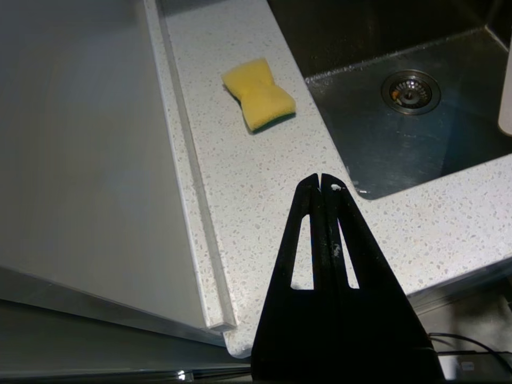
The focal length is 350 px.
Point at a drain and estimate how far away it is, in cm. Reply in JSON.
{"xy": [412, 94], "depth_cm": 69.9}
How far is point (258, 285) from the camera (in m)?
0.33
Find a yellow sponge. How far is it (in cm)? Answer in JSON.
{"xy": [267, 103], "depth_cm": 40.0}
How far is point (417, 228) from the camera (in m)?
0.35
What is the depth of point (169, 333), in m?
0.24
